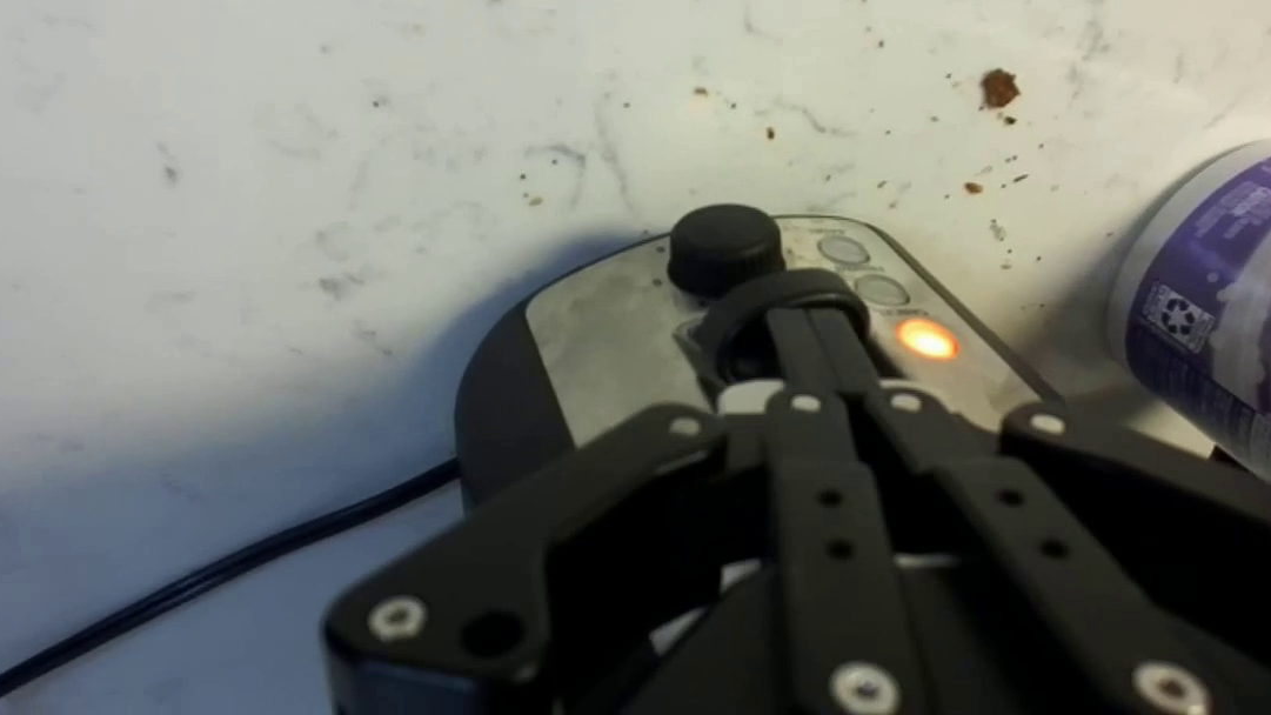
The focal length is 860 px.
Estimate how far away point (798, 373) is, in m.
0.14
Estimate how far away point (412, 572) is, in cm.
9.3
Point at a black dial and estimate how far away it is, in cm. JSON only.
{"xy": [727, 236], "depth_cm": 20.7}
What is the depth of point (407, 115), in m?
0.21
